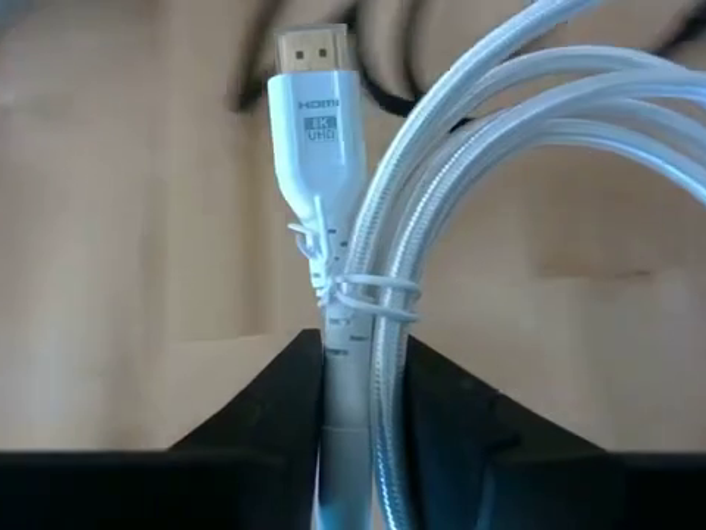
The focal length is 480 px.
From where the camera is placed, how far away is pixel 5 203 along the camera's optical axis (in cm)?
19.1

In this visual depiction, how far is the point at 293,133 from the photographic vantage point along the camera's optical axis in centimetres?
9.8

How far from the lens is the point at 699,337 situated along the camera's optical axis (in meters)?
0.146

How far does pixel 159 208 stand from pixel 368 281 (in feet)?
0.396

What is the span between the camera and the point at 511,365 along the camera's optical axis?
0.152 m

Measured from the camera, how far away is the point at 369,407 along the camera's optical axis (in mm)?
89

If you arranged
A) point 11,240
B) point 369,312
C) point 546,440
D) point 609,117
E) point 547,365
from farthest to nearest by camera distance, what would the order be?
point 11,240
point 547,365
point 609,117
point 369,312
point 546,440

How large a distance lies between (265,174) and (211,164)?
2.3 cm

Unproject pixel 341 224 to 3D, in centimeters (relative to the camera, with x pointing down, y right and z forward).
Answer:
(-0.8, -0.3, 9.9)

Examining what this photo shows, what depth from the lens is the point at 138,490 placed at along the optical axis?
3.4 cm

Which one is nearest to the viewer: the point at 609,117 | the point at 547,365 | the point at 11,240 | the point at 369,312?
the point at 369,312

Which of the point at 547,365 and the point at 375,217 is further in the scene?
the point at 547,365

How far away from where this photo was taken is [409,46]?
178 mm

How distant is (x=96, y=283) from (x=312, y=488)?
0.137 m

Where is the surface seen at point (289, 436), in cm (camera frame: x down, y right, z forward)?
(2.2, -0.8, 6.2)

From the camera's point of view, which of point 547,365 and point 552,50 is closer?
point 552,50

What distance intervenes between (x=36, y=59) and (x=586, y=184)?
0.762ft

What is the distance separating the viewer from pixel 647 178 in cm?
15.7

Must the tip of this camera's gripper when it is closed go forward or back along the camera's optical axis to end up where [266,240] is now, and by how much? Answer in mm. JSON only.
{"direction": "forward", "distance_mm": 61}

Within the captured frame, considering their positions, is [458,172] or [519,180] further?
[519,180]

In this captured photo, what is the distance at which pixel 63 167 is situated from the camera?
19.0 cm

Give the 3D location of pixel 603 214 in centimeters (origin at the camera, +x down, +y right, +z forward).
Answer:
(-1.6, 7.8, 15.7)

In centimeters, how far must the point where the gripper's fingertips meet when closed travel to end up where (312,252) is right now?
2.7

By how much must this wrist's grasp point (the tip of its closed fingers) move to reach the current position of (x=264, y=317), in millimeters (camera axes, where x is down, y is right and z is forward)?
(-2, -32, 56)

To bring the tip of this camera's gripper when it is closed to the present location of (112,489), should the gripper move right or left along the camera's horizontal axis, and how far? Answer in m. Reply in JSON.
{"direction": "left", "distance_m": 0.019}
